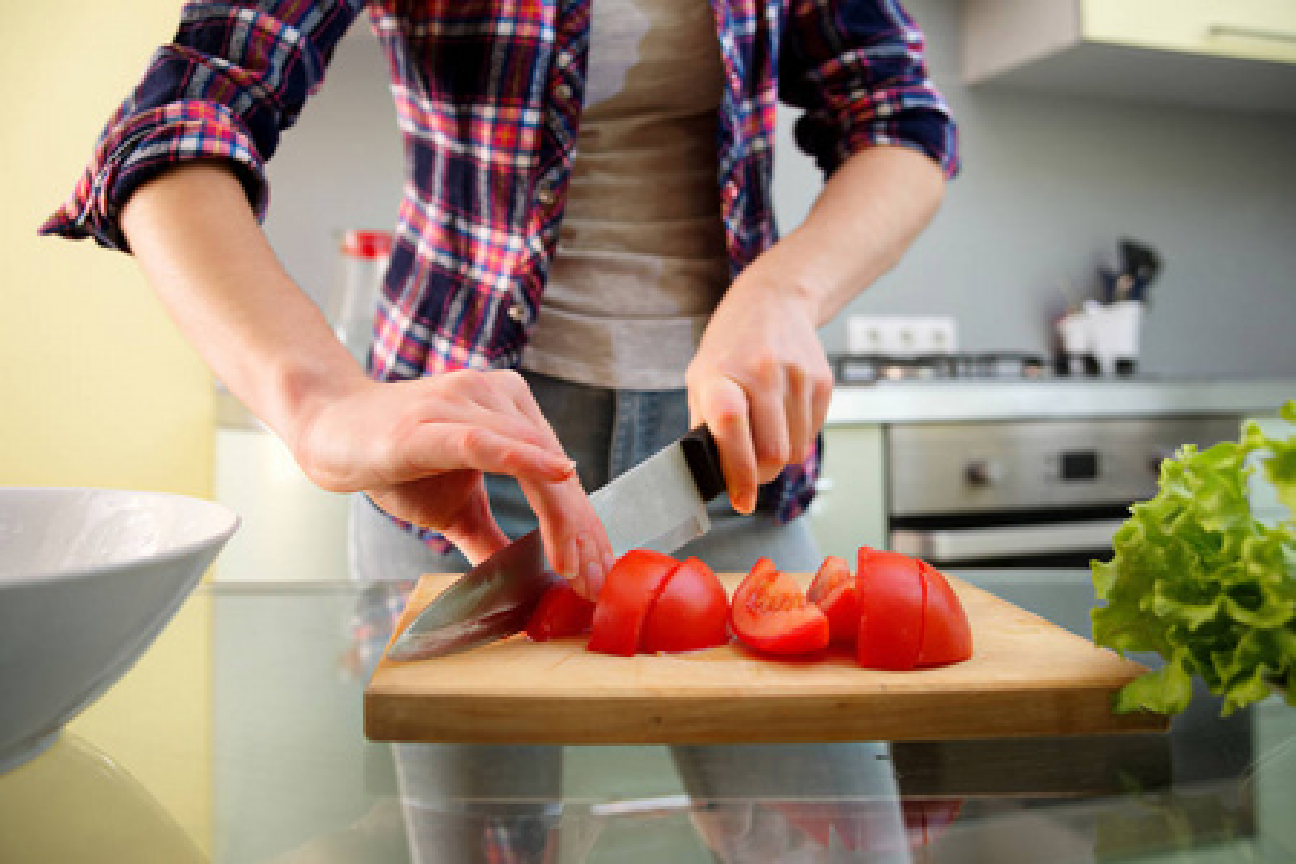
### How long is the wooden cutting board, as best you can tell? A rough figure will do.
38 cm

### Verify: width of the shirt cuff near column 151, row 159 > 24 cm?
nope

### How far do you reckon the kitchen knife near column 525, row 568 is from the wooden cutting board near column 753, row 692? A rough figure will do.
15 cm

